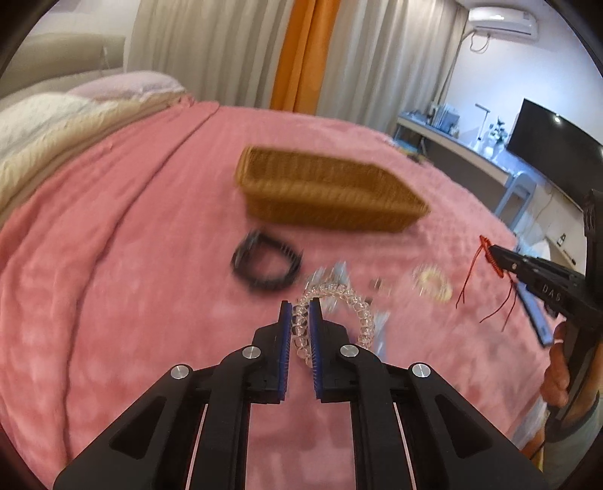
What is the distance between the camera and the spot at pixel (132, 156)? 37.8 cm.
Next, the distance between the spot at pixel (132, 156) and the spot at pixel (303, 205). 41.6 cm.
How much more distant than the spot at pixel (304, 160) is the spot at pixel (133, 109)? 10.0 cm.
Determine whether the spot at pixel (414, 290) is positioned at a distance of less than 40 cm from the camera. Yes.
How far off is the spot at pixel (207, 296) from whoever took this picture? 19.8 cm.
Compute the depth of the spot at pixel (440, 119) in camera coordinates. 173.7 cm.
